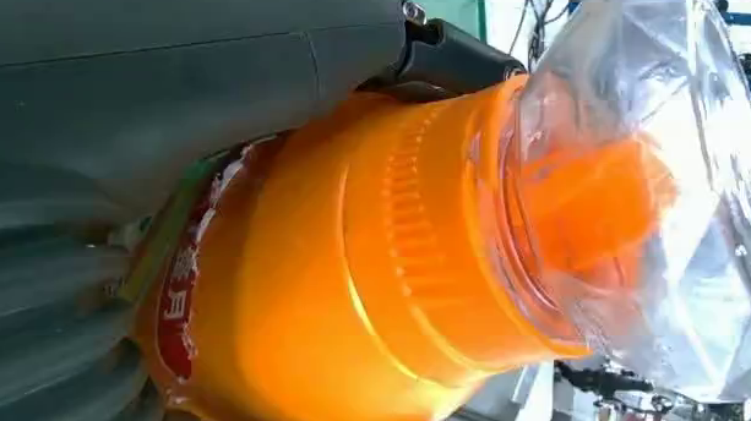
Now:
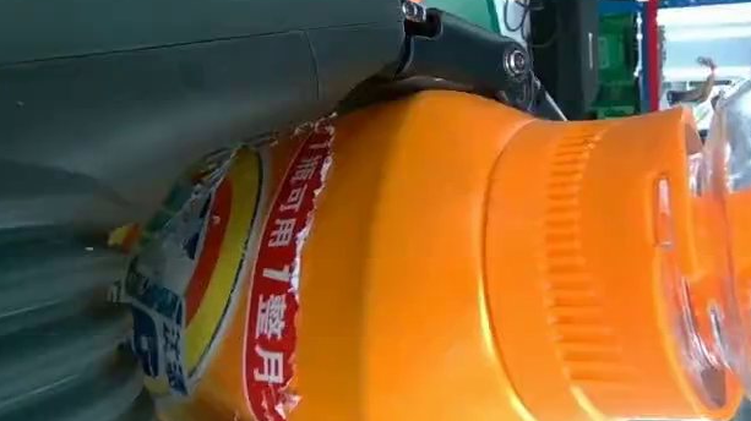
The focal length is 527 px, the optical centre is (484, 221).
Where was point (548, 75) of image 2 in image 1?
hidden
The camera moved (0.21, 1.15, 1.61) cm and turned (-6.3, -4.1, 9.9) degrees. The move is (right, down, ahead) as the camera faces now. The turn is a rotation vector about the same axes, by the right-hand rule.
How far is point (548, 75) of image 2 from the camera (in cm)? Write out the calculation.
Same point in image 1: hidden, so can't triangulate
Depth ~ 104.0 cm
